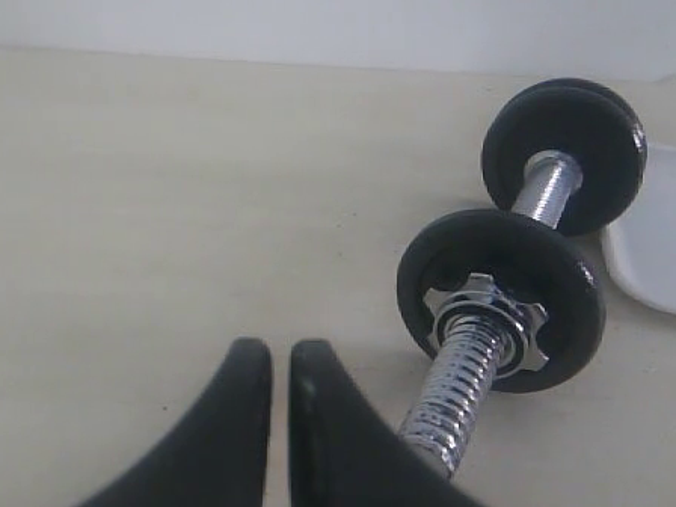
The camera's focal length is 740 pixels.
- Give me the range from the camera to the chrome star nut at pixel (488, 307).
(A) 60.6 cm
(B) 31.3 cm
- (B)
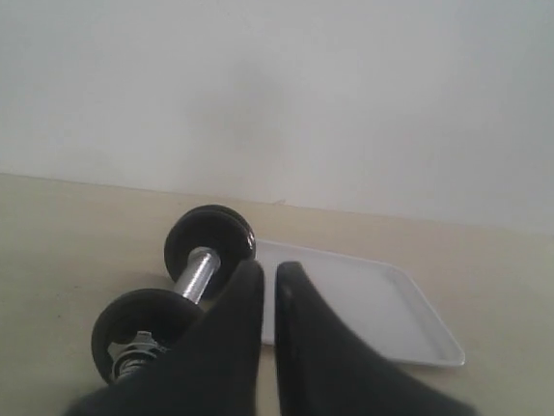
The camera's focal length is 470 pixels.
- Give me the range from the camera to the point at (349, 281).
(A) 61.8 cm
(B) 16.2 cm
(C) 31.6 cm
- (A)
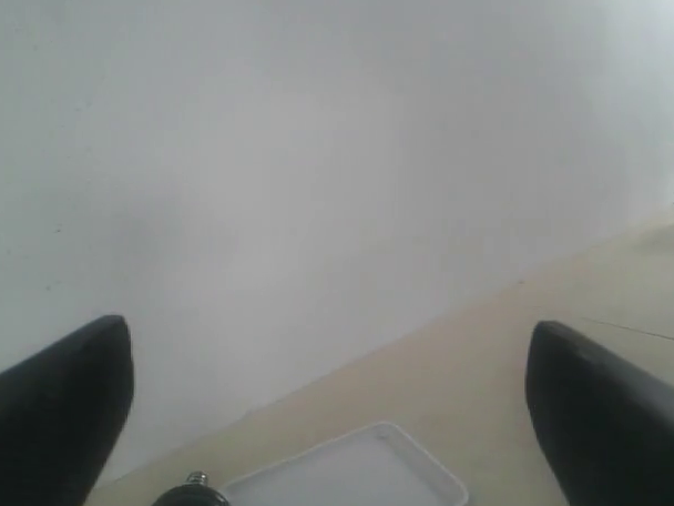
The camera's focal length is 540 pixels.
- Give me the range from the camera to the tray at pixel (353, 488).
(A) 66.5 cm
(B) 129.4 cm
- (A)
